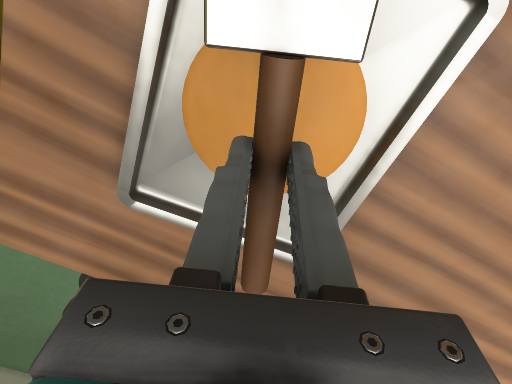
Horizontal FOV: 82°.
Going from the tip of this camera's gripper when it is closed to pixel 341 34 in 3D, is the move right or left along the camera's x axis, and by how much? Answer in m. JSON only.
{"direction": "right", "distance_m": 0.028}

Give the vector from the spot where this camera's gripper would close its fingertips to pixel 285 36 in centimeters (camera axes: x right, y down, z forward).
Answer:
(0.4, -4.3, -4.2)

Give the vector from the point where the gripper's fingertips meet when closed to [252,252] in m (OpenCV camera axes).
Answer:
(-0.010, 0.060, 0.016)

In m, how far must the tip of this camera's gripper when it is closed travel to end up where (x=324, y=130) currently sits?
0.095

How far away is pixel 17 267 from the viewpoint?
5.134ft

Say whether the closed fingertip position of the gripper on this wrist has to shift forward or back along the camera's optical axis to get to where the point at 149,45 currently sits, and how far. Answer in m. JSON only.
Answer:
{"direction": "forward", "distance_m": 0.046}

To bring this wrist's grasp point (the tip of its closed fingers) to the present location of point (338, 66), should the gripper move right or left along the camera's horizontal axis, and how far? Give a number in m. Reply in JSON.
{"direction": "right", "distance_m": 0.052}

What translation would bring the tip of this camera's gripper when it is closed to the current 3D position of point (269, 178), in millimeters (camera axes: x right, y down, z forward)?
(-1, 15, -14)

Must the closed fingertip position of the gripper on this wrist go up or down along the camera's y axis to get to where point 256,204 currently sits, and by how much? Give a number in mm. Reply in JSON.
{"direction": "down", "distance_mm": 29}

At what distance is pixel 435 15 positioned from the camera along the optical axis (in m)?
0.206

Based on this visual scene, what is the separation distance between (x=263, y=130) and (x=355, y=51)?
0.052 metres

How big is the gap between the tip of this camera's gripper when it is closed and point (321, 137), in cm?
9.6

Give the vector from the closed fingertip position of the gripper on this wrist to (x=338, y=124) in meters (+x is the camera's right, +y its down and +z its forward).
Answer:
(0.059, -0.032, 0.073)

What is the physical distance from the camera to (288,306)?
61mm

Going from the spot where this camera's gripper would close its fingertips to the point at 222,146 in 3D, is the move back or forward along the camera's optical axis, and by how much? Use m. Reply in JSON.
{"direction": "forward", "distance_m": 0.089}

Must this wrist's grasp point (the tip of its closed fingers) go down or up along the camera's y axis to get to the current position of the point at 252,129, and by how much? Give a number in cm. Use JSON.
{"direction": "up", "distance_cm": 3.0}

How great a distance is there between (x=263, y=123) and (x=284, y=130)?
0.034 feet

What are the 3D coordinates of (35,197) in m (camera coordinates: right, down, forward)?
(-0.235, 0.006, 0.315)

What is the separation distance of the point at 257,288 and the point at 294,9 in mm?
161

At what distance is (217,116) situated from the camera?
24.1 centimetres
